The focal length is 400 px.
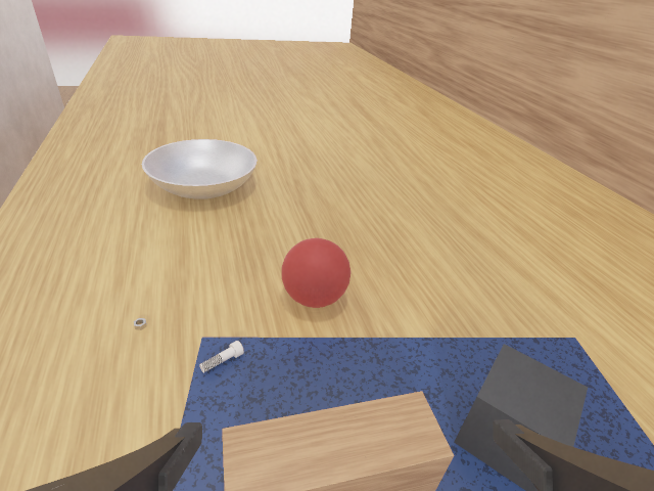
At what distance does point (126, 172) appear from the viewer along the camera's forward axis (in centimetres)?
58.7

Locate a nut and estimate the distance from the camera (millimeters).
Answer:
(138, 322), 357 millimeters

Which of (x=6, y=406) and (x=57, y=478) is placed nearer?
(x=57, y=478)

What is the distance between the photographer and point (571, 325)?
0.40 m

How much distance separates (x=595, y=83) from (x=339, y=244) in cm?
54.9

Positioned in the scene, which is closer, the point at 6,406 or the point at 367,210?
the point at 6,406

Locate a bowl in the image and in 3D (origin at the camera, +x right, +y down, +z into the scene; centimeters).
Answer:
(199, 167), at (-19.2, -11.8, 60.0)

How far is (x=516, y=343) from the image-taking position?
14.66 inches

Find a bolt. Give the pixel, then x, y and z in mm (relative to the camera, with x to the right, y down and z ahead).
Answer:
(223, 356), at (-84, 90, 324)

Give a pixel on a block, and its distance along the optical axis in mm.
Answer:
(340, 449), 228 mm

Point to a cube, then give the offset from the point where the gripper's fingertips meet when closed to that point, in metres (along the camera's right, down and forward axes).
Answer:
(524, 404), offset (0.119, 0.038, 0.118)

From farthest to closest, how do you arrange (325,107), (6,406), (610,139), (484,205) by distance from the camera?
(325,107)
(610,139)
(484,205)
(6,406)

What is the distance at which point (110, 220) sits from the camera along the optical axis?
0.48 meters

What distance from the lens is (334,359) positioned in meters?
0.34

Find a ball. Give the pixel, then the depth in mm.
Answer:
(316,272), 350 mm

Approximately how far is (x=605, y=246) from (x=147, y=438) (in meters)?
0.57

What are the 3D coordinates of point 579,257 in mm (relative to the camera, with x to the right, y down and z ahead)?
(317, 15, 498)

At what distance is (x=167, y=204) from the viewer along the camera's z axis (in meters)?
0.53

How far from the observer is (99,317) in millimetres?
361

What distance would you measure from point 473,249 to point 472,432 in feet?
0.88

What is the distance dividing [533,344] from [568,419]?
133 millimetres

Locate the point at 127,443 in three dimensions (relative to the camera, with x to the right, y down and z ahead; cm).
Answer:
(-13.7, 13.6, 27.3)

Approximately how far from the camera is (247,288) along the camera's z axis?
1.331ft
